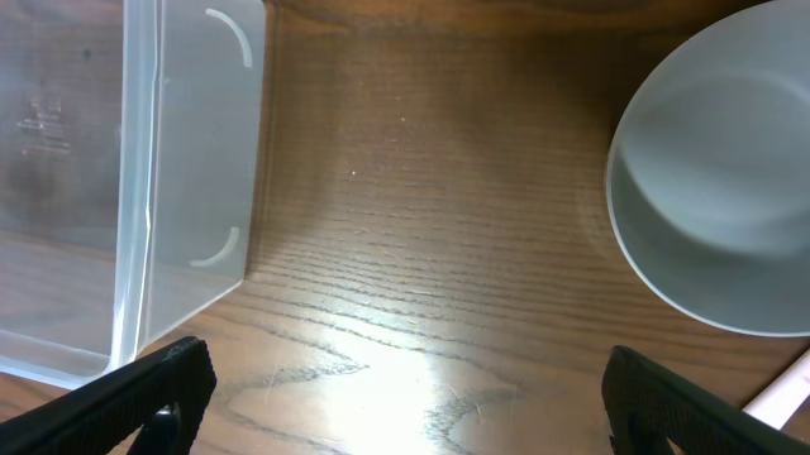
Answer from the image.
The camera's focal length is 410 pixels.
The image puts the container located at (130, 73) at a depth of 0.144 m.
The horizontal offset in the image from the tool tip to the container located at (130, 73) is 0.096 m left.
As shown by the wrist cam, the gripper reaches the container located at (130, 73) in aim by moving up.
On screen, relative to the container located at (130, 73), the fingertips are lower.
